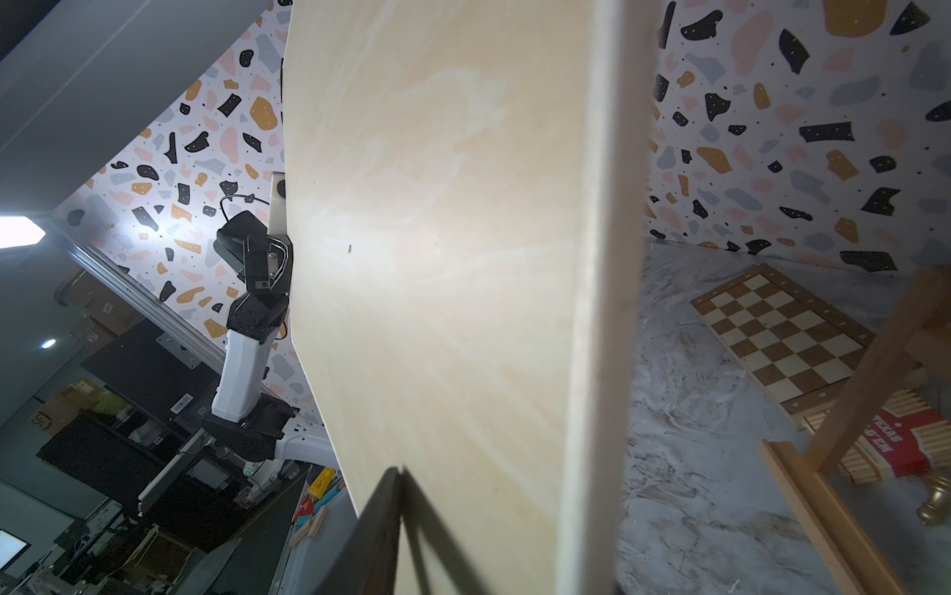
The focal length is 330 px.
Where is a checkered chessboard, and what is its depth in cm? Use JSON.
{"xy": [797, 343], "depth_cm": 42.4}
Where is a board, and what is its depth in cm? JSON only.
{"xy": [467, 116], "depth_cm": 5.3}
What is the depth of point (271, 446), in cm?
59.4
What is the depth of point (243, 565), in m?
1.155
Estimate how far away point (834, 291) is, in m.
0.461
